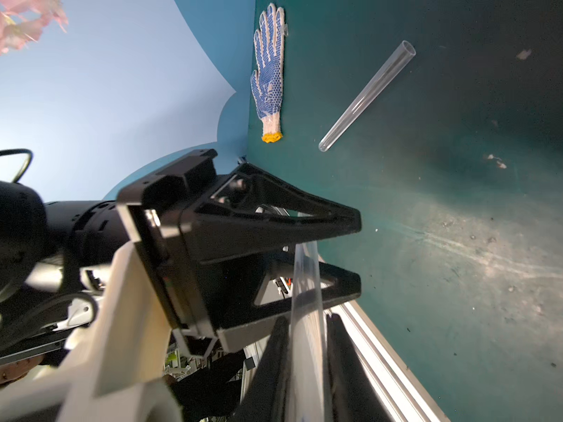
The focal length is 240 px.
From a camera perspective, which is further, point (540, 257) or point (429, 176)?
point (429, 176)

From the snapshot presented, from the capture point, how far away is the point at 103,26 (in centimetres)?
44.8

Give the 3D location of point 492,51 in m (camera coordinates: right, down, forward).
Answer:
(0.139, -0.098, 0.137)

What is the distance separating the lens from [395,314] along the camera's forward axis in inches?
9.29

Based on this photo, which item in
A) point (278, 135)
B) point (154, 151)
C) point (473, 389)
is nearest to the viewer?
point (473, 389)

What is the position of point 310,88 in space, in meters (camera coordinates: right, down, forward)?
(0.043, -0.162, 0.324)

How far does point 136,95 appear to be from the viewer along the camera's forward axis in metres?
0.522

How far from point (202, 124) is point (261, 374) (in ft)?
1.985

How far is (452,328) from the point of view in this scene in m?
0.185

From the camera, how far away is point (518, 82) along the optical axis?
0.128m

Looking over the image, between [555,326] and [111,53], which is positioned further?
[111,53]

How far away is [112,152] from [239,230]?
603 millimetres

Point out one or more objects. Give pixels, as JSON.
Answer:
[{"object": "slim clear plastic test tube", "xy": [306, 291]}]

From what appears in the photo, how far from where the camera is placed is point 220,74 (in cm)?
54.4

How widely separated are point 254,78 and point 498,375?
53.2cm

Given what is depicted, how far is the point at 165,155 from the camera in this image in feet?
2.010

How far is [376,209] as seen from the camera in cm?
24.2

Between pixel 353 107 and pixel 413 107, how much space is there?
74mm
